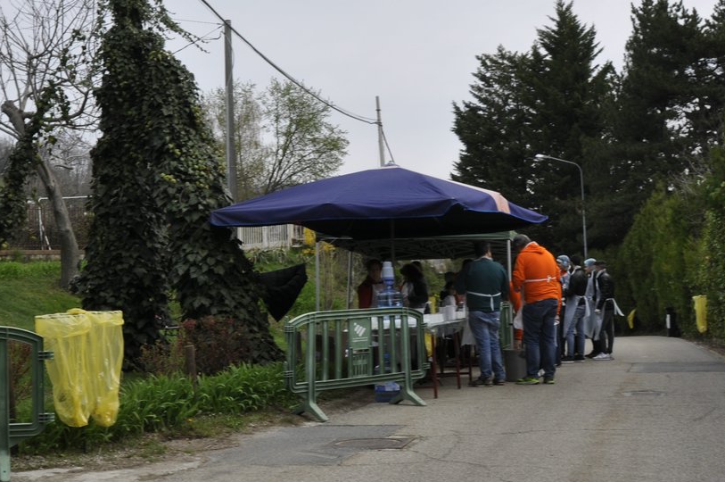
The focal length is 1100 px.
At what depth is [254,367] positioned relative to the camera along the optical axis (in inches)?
477

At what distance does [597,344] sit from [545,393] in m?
7.34

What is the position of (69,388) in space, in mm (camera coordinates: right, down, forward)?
(-2282, 1149, 8534)

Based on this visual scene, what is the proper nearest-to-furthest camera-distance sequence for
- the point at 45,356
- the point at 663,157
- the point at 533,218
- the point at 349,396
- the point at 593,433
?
1. the point at 45,356
2. the point at 593,433
3. the point at 349,396
4. the point at 533,218
5. the point at 663,157

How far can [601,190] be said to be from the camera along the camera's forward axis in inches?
2157

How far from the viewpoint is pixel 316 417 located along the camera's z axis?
11.1 meters

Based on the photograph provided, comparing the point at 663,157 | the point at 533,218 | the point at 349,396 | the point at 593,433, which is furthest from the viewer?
the point at 663,157

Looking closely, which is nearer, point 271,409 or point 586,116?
point 271,409

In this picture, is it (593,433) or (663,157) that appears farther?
(663,157)

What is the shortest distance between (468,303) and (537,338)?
4.27ft

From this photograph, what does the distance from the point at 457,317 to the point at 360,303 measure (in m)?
1.51

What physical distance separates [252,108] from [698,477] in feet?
173

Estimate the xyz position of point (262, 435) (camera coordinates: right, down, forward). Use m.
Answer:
(-0.92, 1.76, 10.16)

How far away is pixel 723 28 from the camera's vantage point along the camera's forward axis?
52524 mm

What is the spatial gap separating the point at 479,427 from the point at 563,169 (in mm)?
49518

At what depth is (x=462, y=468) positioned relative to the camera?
8.31 metres

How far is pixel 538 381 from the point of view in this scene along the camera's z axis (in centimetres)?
1493

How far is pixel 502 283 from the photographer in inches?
545

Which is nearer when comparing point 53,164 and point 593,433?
point 593,433

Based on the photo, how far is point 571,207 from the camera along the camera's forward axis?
184 feet

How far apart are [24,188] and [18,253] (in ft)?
79.4

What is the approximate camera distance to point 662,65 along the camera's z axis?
5375 cm

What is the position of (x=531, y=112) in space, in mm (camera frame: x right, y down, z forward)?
(9061, -6927, 60110)
